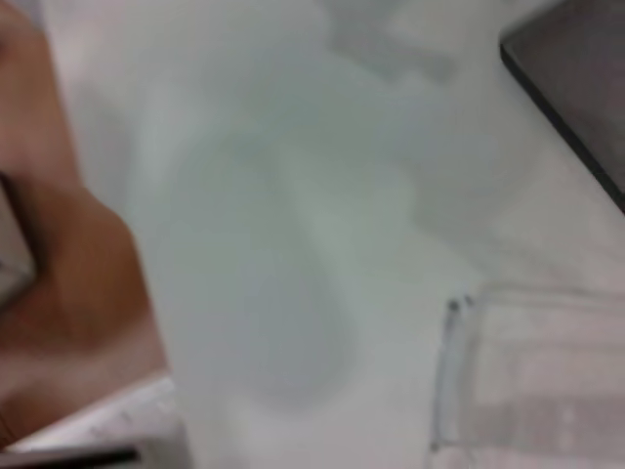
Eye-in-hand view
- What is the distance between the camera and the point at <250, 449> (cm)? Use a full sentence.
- Along the camera's viewing axis, the point at <250, 449> is 32.3 cm out.
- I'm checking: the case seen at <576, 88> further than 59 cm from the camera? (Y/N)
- N
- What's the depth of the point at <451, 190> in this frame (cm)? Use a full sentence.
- Seen from the camera, the point at <451, 190> lies at a depth of 32.6 cm.
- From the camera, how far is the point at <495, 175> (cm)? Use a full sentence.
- From the viewpoint of this photo, the point at <495, 175> is 32.1 cm away.
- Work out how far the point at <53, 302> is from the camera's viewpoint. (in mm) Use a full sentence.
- From where the picture was taken, the point at <53, 302> is about 1281 mm away.
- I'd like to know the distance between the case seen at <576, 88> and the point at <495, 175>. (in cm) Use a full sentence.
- The Euclidean distance from the case seen at <576, 88> to the point at <495, 175> measures 5.8 cm.
